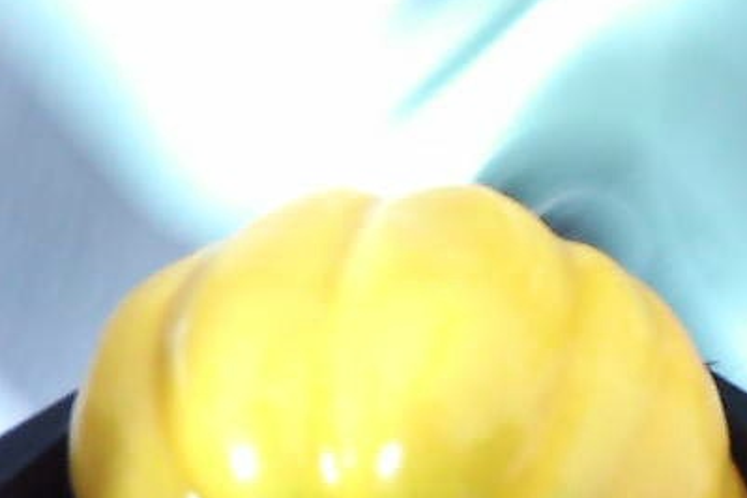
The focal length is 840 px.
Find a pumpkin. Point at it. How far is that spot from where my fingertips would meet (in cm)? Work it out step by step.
Where the fingertips would meet: pixel (409, 398), depth ≈ 12.3 cm
Pumpkin: pixel (414, 435), depth ≈ 7.9 cm
Ahead = object depth − fingertip depth = 7.9 − 12.3 = -4.4 cm
Right of the fingertips ≈ 0.0 cm
Down from the fingertips ≈ -0.7 cm
Distance = √(ahead² + right² + down²) = √((-4.4)² + 0.0² + (-0.7)²) = 4.5 cm
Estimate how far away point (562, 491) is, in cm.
8.0
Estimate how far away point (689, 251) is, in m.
0.213
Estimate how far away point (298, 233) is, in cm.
9.8
